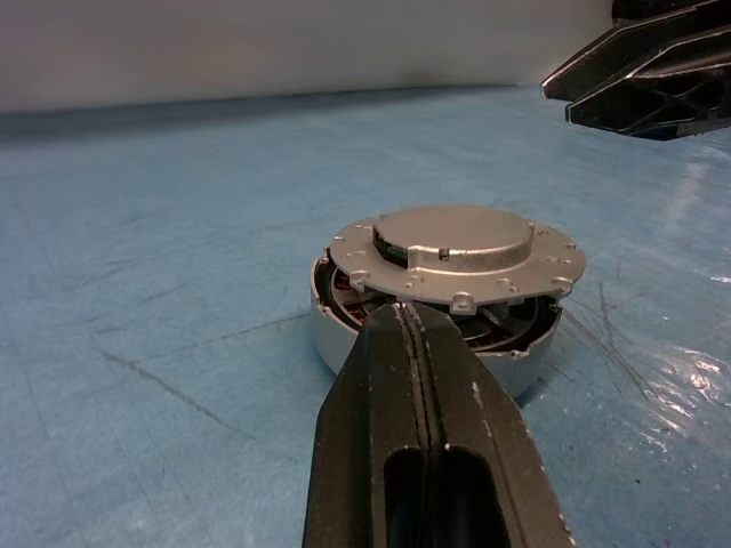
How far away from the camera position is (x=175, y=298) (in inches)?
8.04

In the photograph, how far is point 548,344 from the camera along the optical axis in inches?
5.89

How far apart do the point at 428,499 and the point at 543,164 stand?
405mm

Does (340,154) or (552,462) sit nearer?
(552,462)

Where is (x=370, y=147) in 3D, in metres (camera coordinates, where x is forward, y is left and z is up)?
(0.424, -0.003, 0.123)

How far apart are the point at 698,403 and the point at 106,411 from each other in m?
0.211

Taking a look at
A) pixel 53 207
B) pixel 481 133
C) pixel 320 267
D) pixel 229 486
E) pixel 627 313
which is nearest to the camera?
pixel 229 486

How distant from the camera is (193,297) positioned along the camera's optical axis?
0.206 m

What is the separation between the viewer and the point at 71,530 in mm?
114

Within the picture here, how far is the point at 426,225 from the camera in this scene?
0.164m

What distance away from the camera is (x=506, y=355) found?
0.451 ft

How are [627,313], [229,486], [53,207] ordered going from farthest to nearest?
[53,207] → [627,313] → [229,486]

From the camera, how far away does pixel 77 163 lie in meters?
0.344

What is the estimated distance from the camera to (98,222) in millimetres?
263

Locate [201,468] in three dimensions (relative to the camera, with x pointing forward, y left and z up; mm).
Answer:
(132, 49, -57)

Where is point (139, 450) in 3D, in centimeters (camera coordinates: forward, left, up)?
(13.5, 6.9, -5.3)

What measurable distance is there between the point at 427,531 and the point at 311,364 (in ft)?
0.377

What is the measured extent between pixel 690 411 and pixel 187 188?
308mm

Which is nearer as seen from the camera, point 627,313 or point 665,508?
point 665,508

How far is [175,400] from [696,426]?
0.183 meters

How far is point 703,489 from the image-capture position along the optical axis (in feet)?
0.446

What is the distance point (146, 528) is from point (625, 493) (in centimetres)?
13.5

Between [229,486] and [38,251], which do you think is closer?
[229,486]
